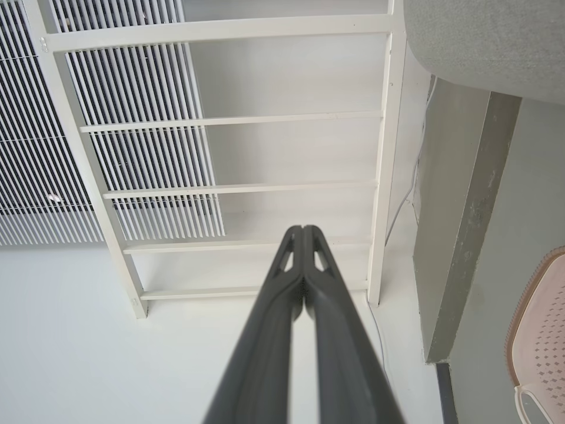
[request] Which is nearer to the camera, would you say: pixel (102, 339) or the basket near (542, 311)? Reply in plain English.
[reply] The closer one is the basket near (542, 311).
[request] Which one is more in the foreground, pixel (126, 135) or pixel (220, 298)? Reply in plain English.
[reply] That would be pixel (126, 135).
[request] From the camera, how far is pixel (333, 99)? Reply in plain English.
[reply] Looks like 36.6 inches.
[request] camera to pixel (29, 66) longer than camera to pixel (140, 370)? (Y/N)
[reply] N.
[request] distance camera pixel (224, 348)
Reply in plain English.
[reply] I'd say 41.5 inches.
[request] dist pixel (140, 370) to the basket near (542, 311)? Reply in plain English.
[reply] roughly 46.4 inches
